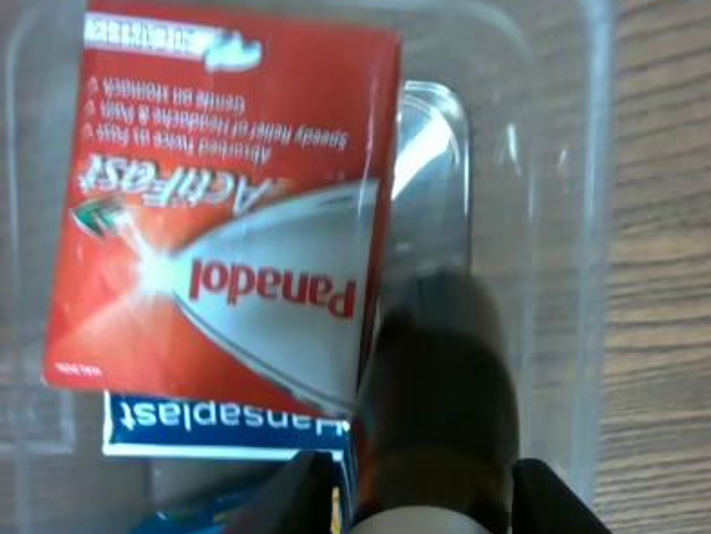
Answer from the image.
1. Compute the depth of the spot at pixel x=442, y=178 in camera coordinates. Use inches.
7.9
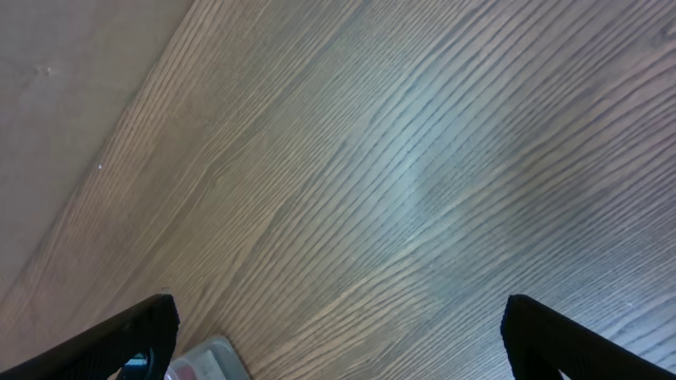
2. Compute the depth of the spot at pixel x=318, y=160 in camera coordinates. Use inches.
14.8
